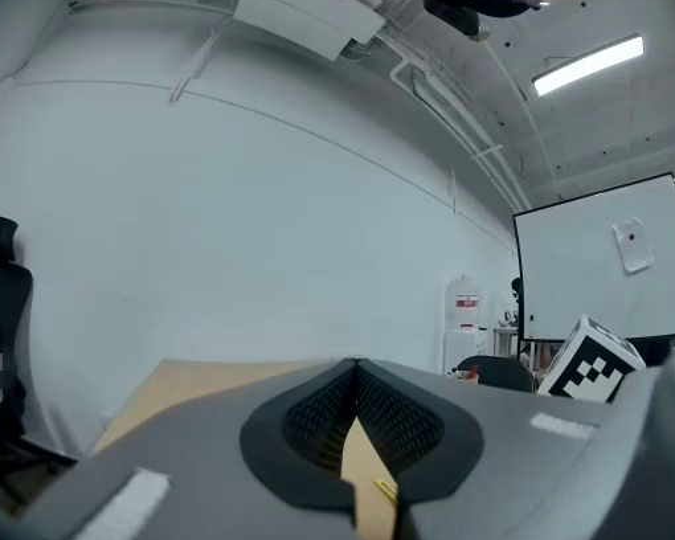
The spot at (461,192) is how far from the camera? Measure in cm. 200.6 cm
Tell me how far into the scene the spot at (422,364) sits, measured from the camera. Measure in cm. 137.2 cm
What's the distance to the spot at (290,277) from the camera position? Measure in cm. 95.5 cm
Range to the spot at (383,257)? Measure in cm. 126.8 cm
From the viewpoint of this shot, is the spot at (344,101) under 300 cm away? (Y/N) Y
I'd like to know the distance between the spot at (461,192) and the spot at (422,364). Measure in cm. 194.0 cm
